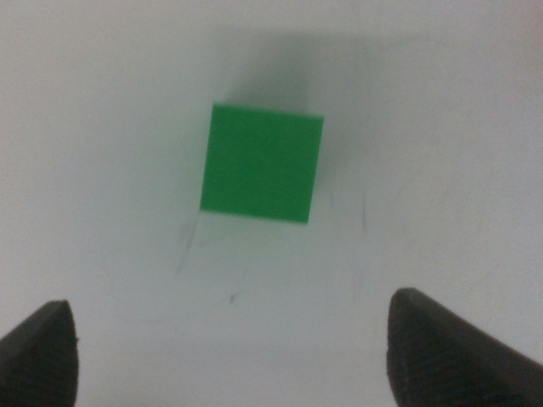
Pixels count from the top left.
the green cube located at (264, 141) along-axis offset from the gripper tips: 12.4cm
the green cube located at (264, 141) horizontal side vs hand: right
